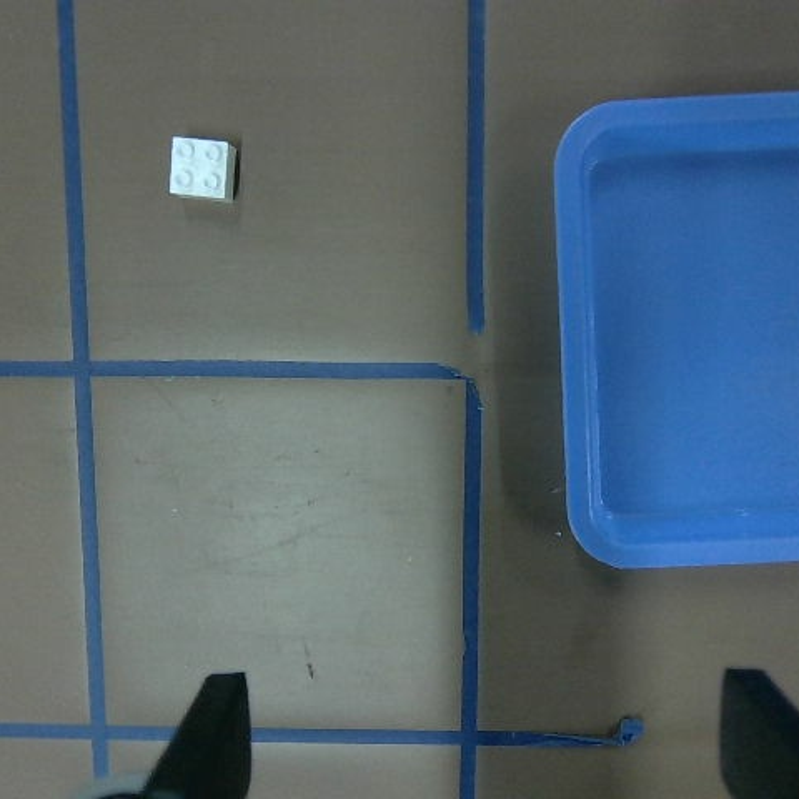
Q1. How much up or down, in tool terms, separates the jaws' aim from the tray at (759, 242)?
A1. 4.8 inches up

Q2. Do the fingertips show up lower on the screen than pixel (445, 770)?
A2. no

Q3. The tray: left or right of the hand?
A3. right

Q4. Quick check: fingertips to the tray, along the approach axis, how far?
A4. about 12.2 inches

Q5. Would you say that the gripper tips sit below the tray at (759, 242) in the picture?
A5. yes

